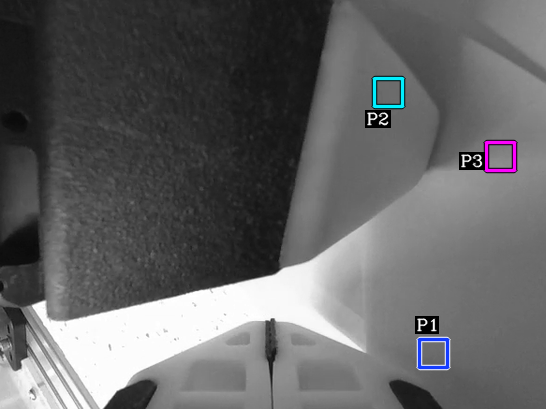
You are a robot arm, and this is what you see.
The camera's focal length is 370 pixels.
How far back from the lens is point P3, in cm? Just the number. 6.8
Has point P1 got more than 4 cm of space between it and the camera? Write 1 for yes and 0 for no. 1
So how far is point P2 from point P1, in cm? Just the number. 6.4
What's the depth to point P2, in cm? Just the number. 5.0
